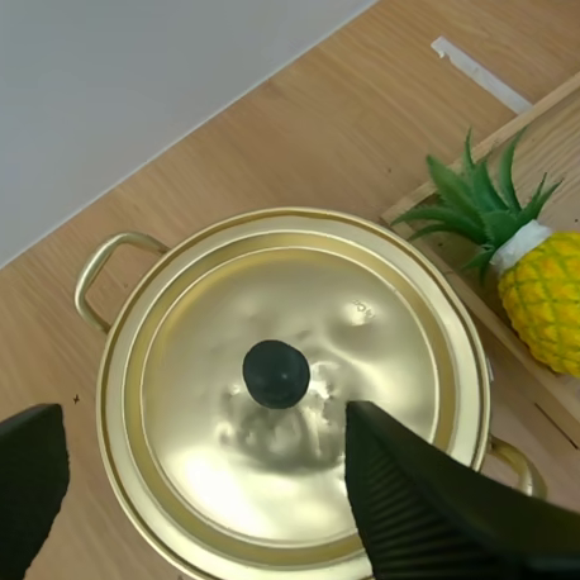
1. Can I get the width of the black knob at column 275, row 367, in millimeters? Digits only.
27
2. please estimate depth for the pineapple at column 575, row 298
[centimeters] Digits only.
21
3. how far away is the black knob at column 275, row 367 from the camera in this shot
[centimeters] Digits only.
19
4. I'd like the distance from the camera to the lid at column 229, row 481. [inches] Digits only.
8
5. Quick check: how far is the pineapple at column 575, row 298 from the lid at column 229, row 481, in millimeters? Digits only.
170
